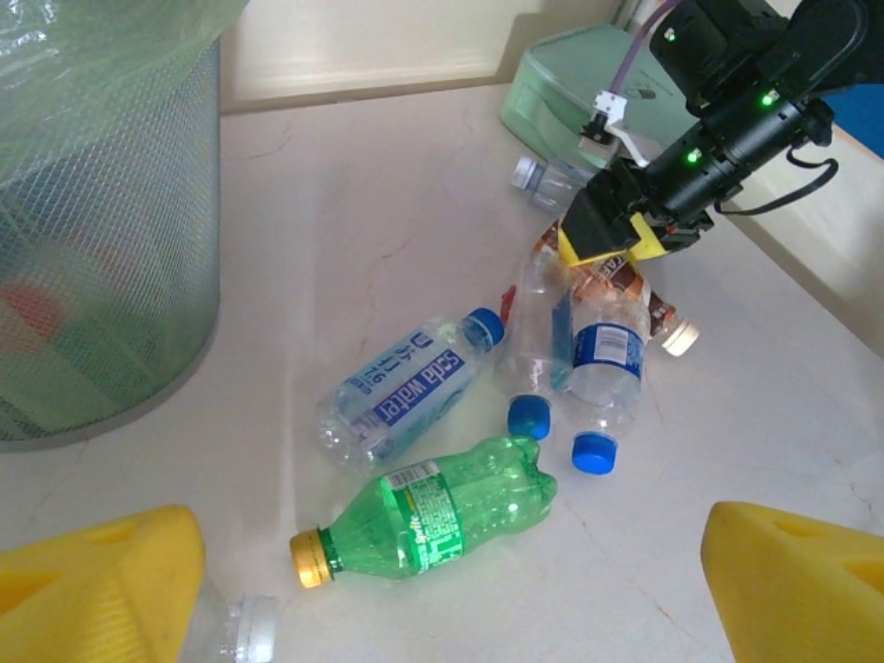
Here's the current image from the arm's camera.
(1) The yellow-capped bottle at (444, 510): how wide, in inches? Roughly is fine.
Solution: Looks like 2 in.
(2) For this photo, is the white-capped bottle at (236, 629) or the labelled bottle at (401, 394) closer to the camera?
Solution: The white-capped bottle is closer to the camera.
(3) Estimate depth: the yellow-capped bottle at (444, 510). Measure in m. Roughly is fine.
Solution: It's roughly 0.31 m from the lens.
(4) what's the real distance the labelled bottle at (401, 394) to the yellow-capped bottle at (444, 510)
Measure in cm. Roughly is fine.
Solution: They're about 8 cm apart.
